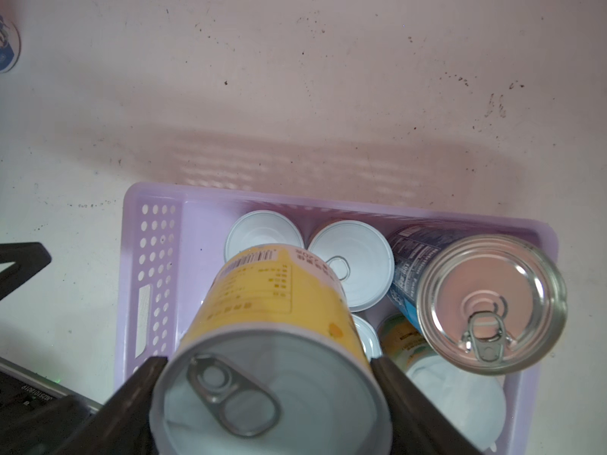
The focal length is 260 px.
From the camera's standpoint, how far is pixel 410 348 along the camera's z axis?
229mm

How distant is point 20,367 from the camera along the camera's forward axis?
305 millimetres

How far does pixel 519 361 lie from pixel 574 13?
310 mm

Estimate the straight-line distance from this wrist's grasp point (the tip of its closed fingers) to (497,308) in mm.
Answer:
163

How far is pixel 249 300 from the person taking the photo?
7.6 centimetres

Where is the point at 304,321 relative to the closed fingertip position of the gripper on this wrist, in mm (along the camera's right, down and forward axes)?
(11, -26, -23)

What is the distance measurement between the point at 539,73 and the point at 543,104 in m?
0.028

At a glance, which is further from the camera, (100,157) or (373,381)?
(100,157)

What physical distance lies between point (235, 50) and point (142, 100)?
12.4 cm

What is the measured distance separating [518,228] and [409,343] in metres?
0.117

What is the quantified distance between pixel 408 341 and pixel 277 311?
0.205 m

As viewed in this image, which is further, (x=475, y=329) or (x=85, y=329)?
(x=85, y=329)

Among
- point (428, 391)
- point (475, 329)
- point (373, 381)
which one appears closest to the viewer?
point (373, 381)

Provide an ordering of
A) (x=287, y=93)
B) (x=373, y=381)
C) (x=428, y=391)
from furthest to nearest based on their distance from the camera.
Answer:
(x=287, y=93)
(x=428, y=391)
(x=373, y=381)

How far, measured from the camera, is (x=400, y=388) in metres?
0.072

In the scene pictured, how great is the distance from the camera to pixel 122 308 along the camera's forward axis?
0.212 meters

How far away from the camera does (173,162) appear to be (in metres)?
0.288

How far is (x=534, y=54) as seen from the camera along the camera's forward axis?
0.280 meters

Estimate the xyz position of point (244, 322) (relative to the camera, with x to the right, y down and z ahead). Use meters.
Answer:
(-0.016, 0.024, 0.067)

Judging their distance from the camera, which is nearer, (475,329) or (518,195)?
(475,329)

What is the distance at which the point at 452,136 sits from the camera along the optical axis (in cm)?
28.4

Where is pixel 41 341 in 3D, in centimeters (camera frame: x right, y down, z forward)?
(-35.5, 14.3, 30.3)

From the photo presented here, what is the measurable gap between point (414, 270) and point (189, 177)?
24.9 centimetres

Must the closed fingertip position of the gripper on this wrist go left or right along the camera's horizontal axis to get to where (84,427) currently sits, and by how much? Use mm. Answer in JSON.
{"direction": "left", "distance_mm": 43}

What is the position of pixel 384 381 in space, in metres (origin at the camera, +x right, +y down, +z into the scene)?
(0.023, 0.041, 0.077)

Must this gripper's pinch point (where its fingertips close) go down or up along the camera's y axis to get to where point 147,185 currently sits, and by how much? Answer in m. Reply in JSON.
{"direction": "up", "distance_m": 0.085}

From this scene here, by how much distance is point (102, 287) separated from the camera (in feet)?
0.977
